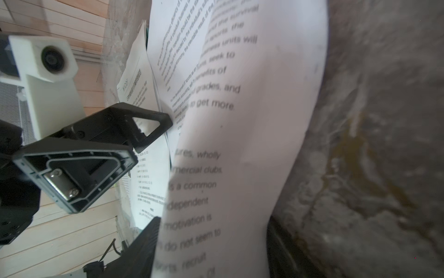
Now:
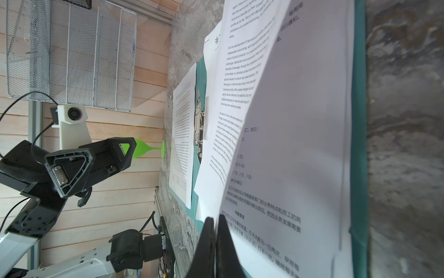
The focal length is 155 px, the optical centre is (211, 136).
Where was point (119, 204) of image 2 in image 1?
[78, 246]
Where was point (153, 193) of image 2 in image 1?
[114, 223]
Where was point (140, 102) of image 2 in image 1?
hidden
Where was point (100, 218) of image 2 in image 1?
[57, 268]
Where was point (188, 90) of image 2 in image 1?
hidden
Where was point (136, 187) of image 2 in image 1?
[93, 224]
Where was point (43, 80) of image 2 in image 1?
out of view
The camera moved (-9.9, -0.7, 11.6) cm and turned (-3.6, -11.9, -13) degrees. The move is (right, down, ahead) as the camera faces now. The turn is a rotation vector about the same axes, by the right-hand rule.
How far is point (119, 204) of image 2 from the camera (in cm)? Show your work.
Match in image 1: (78, 246)
Lens distortion: small, but non-square pixels can throw off triangulation
Depth by eye ≈ 72.2 cm
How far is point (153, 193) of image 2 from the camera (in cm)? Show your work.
Match in image 1: (114, 223)
Lens distortion: small, but non-square pixels can throw off triangulation
Depth by eye ≈ 78.1 cm
